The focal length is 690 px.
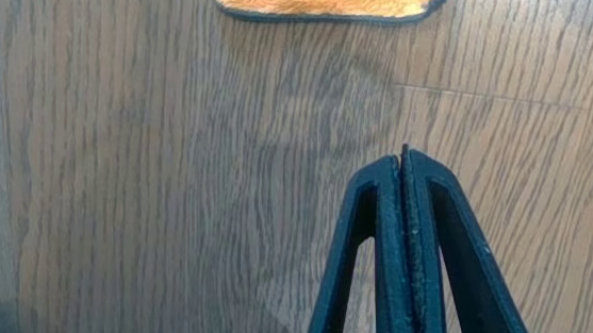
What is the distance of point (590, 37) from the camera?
409 mm

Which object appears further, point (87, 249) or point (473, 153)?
point (87, 249)

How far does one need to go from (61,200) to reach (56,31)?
0.379ft

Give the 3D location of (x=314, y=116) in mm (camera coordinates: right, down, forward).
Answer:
(11, -33, 442)

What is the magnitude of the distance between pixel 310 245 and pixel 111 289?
15.1cm

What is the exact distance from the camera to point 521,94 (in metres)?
0.424

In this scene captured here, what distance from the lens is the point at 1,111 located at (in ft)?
1.528

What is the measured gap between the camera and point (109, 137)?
463mm

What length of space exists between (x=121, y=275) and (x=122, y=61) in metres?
0.154

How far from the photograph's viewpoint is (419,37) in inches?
16.51

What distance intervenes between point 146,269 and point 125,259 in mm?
17

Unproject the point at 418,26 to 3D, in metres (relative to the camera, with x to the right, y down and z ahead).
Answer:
(0.074, -0.086, 0.418)

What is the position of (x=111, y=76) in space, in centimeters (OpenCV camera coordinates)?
(-11.8, -5.8, 44.9)

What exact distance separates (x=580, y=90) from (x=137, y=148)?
0.288 m

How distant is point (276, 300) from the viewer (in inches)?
19.31

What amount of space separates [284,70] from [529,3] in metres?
0.154

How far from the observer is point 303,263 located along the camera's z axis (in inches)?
18.81

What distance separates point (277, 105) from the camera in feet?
1.453

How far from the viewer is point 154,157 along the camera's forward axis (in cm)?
46.4

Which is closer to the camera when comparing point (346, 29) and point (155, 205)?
point (346, 29)
